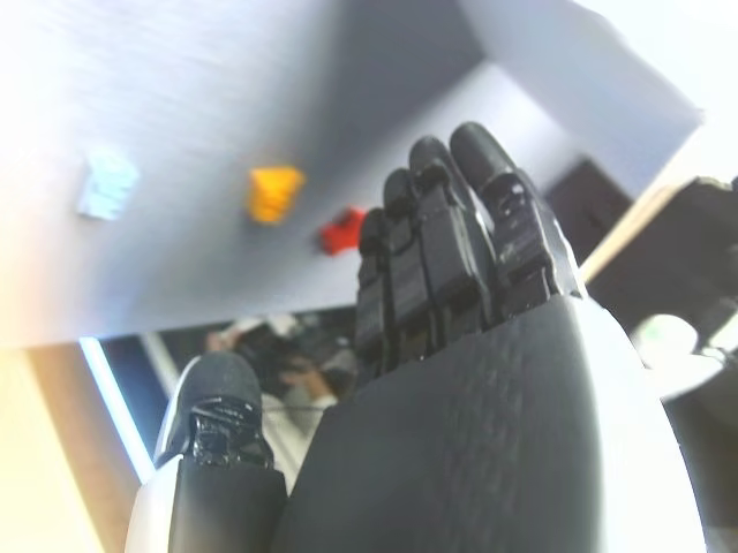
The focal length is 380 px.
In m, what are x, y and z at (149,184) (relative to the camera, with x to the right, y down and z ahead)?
(-0.141, -0.063, 0.217)

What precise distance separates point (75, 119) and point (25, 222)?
0.07 m

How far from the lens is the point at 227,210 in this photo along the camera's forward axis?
0.891 feet

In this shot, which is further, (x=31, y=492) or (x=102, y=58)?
(x=31, y=492)

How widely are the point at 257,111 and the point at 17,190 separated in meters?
0.12

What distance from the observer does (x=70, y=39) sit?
0.461 feet

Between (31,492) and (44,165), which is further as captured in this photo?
(31,492)

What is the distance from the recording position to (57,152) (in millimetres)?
172

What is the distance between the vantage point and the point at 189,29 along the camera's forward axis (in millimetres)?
163

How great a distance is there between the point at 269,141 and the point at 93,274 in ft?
0.48

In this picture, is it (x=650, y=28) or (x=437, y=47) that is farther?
(x=437, y=47)

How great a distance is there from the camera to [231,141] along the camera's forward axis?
0.741ft

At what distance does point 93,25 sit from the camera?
14.1 cm

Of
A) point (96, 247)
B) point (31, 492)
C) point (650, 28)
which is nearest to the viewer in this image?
point (650, 28)

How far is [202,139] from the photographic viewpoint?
0.699ft

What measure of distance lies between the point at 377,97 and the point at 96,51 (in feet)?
0.54

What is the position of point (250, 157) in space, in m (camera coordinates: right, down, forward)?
(-0.093, -0.088, 0.244)

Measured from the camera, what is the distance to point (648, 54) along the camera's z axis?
4.24 inches

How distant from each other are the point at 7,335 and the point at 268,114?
0.23m

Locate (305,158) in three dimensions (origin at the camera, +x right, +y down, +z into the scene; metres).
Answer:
(-0.065, -0.099, 0.275)

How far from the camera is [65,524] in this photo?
1.272 ft

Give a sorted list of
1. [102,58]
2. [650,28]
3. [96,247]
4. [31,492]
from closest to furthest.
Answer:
[650,28] < [102,58] < [96,247] < [31,492]
